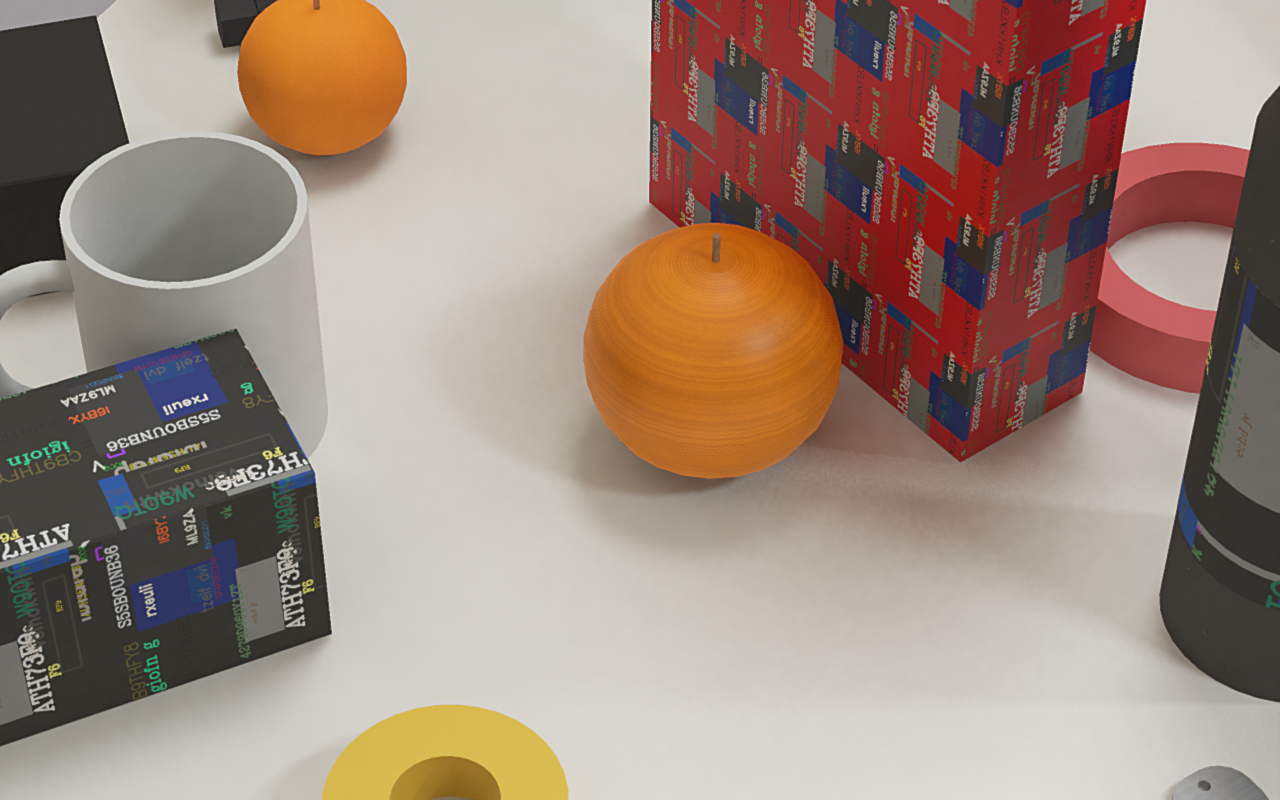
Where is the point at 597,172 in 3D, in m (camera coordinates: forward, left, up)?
(1.025, 0.016, 0.085)

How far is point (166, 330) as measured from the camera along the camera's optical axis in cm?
84.9

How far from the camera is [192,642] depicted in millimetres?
833

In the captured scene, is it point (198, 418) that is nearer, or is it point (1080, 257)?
point (198, 418)

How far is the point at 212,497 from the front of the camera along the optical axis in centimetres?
80.0

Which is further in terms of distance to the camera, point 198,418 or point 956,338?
point 956,338

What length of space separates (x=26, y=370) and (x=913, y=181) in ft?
1.024

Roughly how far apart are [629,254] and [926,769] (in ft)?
0.634

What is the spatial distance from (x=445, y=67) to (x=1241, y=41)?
31.3 centimetres

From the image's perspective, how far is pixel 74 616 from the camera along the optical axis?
2.637 feet

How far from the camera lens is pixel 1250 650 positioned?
83.2 centimetres

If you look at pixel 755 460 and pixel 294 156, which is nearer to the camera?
pixel 755 460

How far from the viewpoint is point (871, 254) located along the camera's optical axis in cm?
90.5

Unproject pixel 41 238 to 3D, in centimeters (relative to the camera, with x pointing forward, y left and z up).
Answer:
(95.6, 20.8, 5.6)

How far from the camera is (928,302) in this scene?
0.890 meters

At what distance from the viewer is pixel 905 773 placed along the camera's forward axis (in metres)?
0.822

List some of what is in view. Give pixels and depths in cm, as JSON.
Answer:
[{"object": "mug", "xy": [187, 236], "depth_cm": 91.8}]

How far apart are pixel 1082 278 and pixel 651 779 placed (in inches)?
8.71
